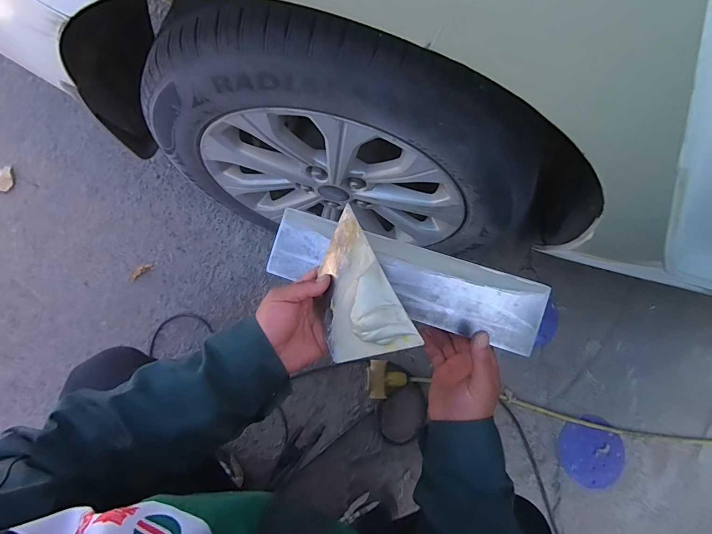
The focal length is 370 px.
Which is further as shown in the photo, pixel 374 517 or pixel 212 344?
pixel 374 517

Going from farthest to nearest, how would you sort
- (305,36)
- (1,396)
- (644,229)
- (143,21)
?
(1,396)
(143,21)
(644,229)
(305,36)

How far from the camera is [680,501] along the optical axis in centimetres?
80.0

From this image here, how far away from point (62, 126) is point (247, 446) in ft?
3.13

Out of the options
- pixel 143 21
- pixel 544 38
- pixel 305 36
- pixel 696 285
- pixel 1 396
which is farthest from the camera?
pixel 1 396

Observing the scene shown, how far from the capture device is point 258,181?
66.6cm

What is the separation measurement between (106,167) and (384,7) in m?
1.00

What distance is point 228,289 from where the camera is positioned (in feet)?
2.98

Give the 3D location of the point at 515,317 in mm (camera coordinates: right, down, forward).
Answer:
(191, 60, 447)

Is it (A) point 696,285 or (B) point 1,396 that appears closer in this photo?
(A) point 696,285

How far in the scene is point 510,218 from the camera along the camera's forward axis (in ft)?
1.79

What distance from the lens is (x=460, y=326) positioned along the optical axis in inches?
18.05

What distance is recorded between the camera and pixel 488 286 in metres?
0.45

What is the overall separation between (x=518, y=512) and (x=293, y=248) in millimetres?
526

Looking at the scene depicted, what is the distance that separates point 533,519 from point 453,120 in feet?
1.91

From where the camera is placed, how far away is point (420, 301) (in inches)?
18.14

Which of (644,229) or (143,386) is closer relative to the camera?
(143,386)

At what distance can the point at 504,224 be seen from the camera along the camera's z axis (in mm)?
566

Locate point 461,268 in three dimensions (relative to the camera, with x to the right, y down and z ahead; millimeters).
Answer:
(129, 1, 457)

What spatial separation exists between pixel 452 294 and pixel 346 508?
1.975ft

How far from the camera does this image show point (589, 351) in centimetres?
87.4

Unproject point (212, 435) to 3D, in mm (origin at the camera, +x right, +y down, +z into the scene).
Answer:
(-148, 174, 385)

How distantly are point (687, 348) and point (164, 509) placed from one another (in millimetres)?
1111
